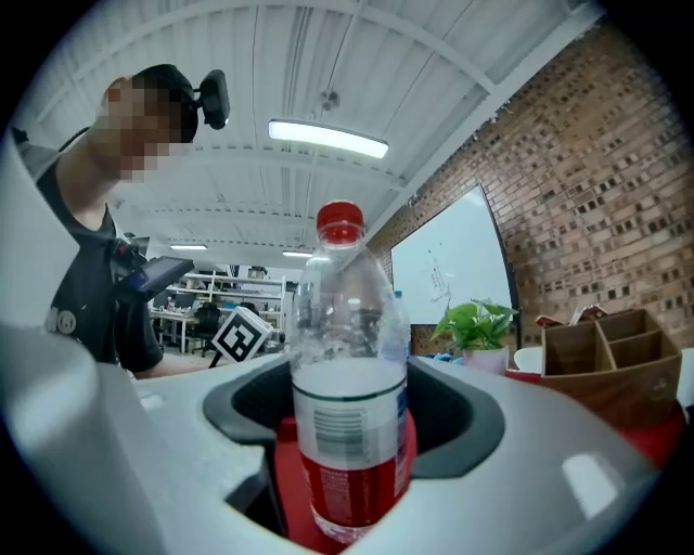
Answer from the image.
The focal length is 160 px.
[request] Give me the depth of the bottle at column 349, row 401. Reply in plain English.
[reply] The depth is 0.06 m.
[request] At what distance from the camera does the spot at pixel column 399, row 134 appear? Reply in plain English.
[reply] It's roughly 1.65 m from the lens.
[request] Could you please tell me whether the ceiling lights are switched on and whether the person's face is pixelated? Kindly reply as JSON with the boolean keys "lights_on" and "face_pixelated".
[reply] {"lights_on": true, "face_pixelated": true}
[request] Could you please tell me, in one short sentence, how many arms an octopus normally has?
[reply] An octopus normally has eight arms.
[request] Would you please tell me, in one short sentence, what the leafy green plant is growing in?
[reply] The leafy green plant is in a light-coloured pot.
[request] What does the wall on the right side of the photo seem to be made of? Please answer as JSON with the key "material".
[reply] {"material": "brick"}
